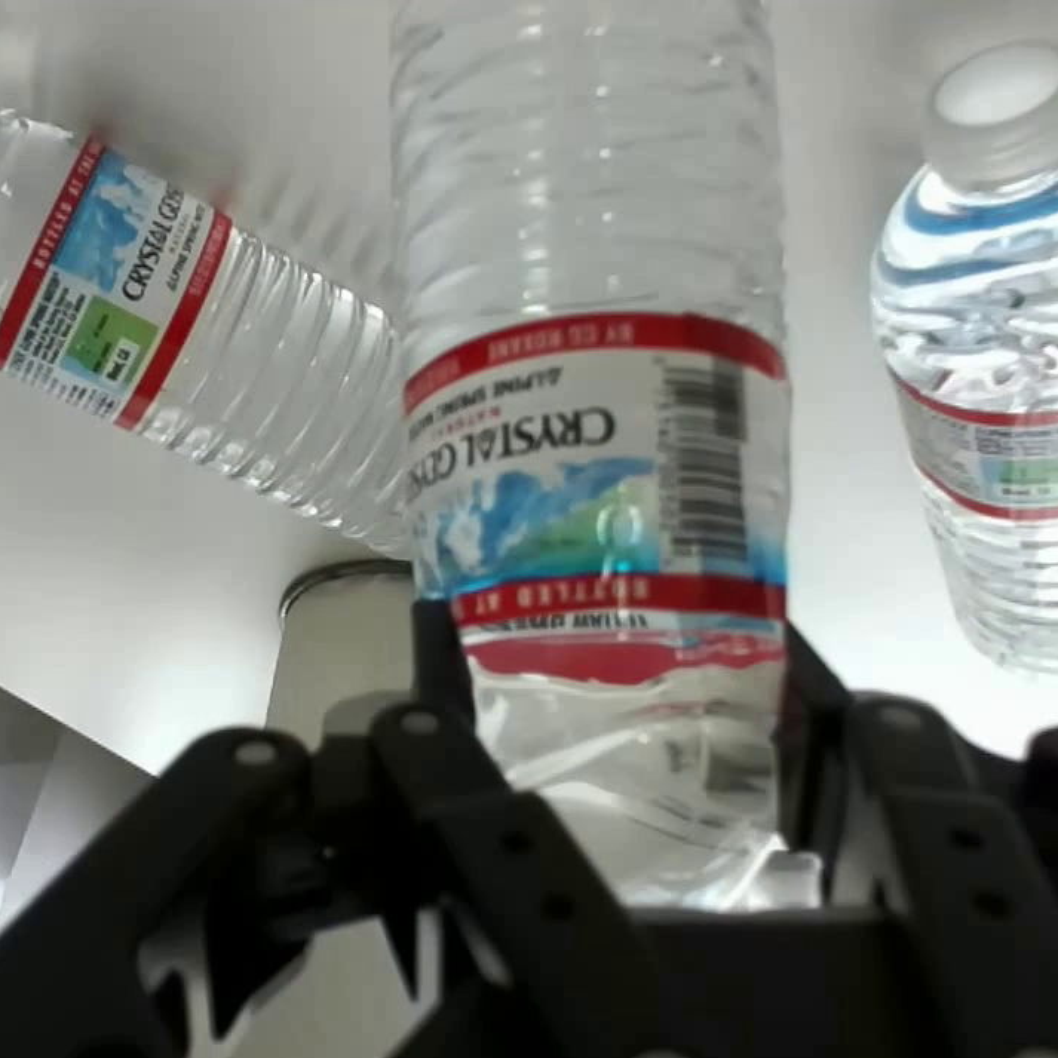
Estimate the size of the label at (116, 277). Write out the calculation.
Physical span: about 6.1 cm
Opposite edges: (59, 398), (163, 181)
Apparent span = sqrt((163 - 59)^2 + (398 - 181)^2) = 241 px
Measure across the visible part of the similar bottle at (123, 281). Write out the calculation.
Physical span: about 6.2 cm
Opposite edges: (66, 403), (170, 184)
Apparent span = sqrt((170 - 66)^2 + (403 - 184)^2) = 242 px
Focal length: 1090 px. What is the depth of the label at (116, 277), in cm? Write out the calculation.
Depth = focal length * physical span / apparent span = 1090 * 6.1 / 241 = 27.6 cm
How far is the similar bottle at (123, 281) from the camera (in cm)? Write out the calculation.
Depth = focal length * physical span / apparent span = 1090 * 6.2 / 242 = 27.9 cm
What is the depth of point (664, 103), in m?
0.168
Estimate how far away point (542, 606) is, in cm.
15.6
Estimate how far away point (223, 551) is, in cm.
46.7
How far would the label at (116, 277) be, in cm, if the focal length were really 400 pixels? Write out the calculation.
Depth = focal length * physical span / apparent span = 400 * 6.1 / 241 = 10.1 cm
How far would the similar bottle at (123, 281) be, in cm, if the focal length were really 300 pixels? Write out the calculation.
Depth = focal length * physical span / apparent span = 300 * 6.2 / 242 = 7.7 cm
